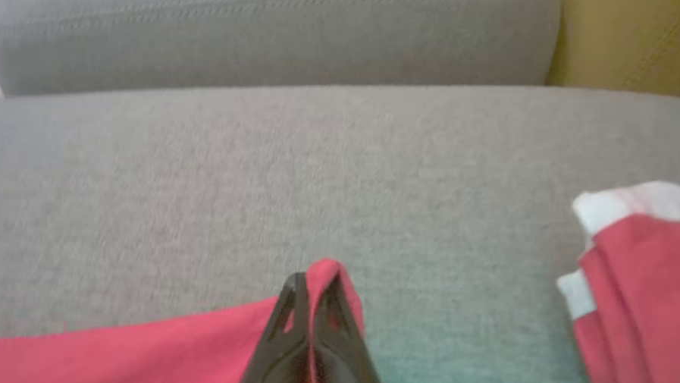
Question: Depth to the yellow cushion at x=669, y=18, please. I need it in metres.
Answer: Approximately 0.29 m.

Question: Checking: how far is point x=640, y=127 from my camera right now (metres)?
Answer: Approximately 0.19 m.

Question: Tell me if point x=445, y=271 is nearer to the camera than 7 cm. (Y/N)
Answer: N.

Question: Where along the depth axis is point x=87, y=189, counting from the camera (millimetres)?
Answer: Approximately 158 mm.

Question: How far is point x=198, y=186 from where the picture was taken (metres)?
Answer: Approximately 0.16 m.

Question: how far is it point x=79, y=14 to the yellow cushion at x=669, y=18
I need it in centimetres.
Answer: Approximately 45 cm.

